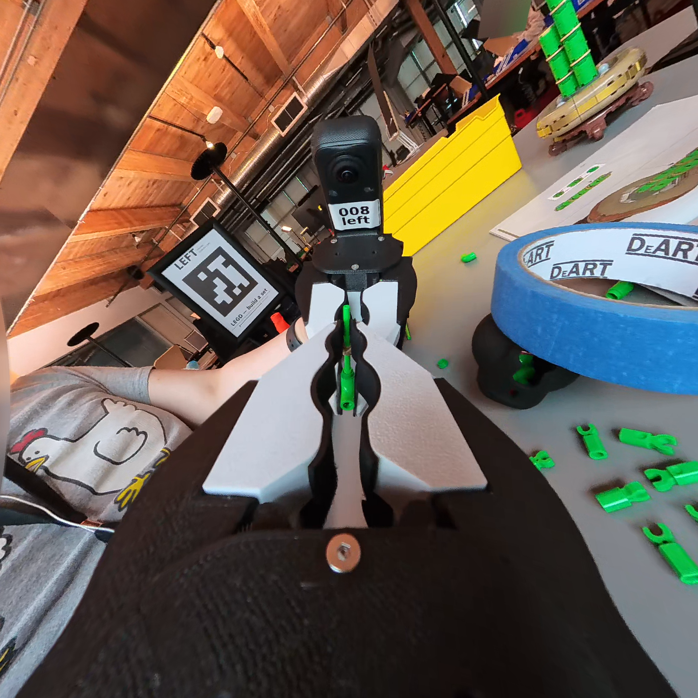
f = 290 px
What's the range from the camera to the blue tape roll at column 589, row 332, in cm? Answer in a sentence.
The depth of the blue tape roll at column 589, row 332 is 9.5 cm.
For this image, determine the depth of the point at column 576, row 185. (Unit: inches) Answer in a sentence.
From where the picture was taken, the point at column 576, row 185 is about 11.3 in away.
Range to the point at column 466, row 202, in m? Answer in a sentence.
The point at column 466, row 202 lies at roughly 0.464 m from the camera.
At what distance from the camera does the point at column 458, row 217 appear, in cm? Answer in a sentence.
The range from the camera to the point at column 458, row 217 is 47.6 cm.
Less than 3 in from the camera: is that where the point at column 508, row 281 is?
No.
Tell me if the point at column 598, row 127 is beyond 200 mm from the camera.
Yes.
